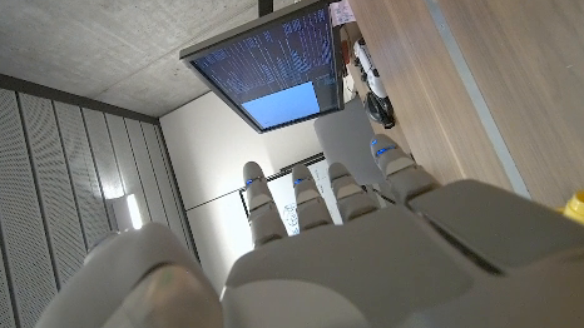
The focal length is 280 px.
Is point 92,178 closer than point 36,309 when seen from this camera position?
No

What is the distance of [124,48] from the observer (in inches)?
58.12

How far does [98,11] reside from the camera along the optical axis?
1182 mm

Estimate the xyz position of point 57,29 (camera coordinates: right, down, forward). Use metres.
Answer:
(-1.125, -0.593, 1.159)

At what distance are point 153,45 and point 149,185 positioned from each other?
103.1 centimetres

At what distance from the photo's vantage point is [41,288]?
115.5cm

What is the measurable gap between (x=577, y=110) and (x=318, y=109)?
925 millimetres

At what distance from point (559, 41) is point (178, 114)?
2.515 m

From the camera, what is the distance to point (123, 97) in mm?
1935

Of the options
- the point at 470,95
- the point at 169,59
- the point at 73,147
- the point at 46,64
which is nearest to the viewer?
the point at 470,95

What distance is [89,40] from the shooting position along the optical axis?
1.309m

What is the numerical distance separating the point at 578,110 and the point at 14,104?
1984 mm

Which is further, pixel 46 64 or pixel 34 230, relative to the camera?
pixel 46 64

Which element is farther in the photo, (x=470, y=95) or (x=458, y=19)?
(x=470, y=95)

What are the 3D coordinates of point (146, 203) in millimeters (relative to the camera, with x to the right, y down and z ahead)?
(-1129, 281, 1999)

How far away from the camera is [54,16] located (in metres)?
1.100

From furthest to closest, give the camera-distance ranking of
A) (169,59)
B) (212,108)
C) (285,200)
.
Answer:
(212,108)
(285,200)
(169,59)

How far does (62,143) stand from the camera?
1.472m

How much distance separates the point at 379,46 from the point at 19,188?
5.445 feet

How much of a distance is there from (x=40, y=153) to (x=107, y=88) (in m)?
0.608

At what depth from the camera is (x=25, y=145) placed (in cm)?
126.3

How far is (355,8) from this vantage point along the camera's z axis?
521mm

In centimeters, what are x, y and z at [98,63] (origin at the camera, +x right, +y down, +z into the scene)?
(-116.4, -55.7, 149.6)
